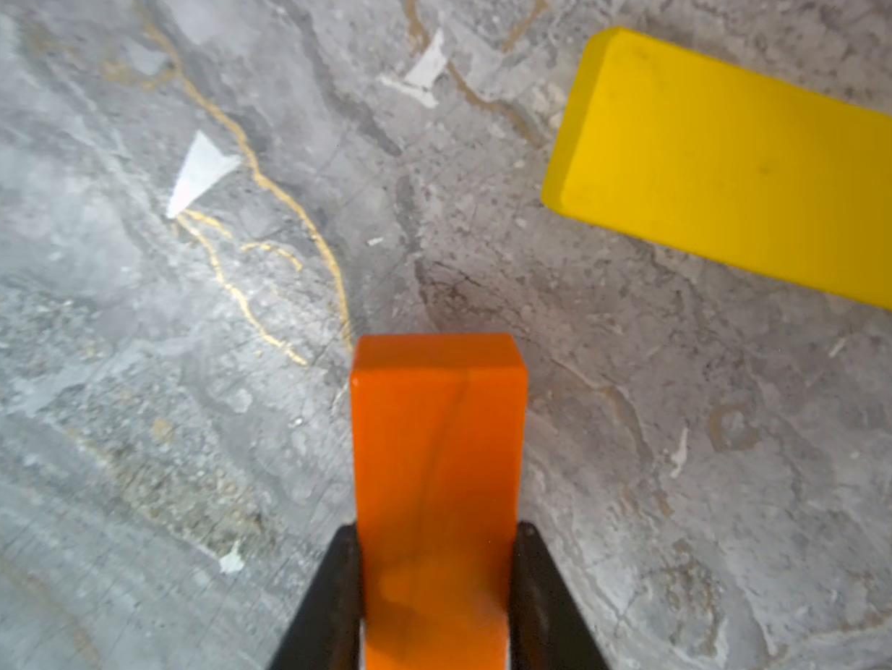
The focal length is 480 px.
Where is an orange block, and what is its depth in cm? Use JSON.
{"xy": [435, 387], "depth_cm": 7.7}
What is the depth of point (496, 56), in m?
0.09
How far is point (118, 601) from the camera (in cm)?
13.1
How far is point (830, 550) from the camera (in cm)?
12.7
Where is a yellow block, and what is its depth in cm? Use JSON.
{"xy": [705, 158], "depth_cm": 8.5}
